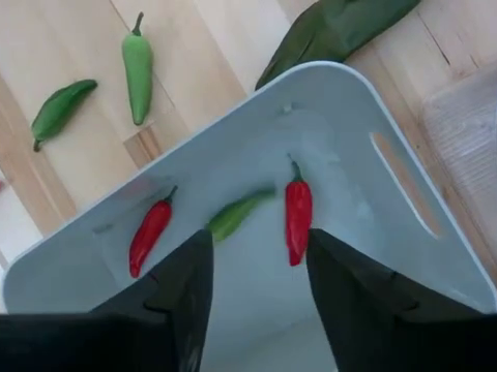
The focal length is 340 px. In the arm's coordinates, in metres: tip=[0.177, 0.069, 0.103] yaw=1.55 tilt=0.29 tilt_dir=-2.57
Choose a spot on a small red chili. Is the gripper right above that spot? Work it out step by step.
Small red chili: at (297, 191)
Going straight down, the gripper lands at: (273, 198)
Offset right in the image ≈ 0.015 m
Offset up in the image ≈ 0.006 m
Image right, in the arm's axes = (cos(yaw), sin(yaw)) = (cos(1.55), sin(1.55)) = (0.021, 1.000)
Image up, in the arm's axes = (-sin(yaw), cos(yaw)) = (-1.000, 0.021)
Move = offset right × image right + offset up × image up = 0.015 × (0.021, 1.000) + 0.006 × (-1.000, 0.021) = (-0.006, 0.015) m
Target = tip + move = (0.177, 0.069) + (-0.006, 0.015) = (0.171, 0.084) m
Distance to move = √((-0.006)² + 0.015²) = 0.016 m
Lined up (within 0.02 m)? 0.016 < 0.02, so yes
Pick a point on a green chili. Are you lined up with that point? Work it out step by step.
Green chili: at (60, 107)
Going straight down, the gripper lands at: (273, 198)
Offset right in the image ≈ -0.136 m
Offset up in the image ≈ 0.057 m
Image right, in the arm's axes = (cos(yaw), sin(yaw)) = (cos(1.55), sin(1.55)) = (0.021, 1.000)
Image up, in the arm's axes = (-sin(yaw), cos(yaw)) = (-1.000, 0.021)
Move = offset right × image right + offset up × image up = -0.136 × (0.021, 1.000) + 0.057 × (-1.000, 0.021) = (-0.060, -0.135) m
Target = tip + move = (0.177, 0.069) + (-0.060, -0.135) = (0.117, -0.066) m
Distance to move = √((-0.060)² + (-0.135)²) = 0.148 m
Lined up (within 0.02 m)? 0.148 ≥ 0.02, so no
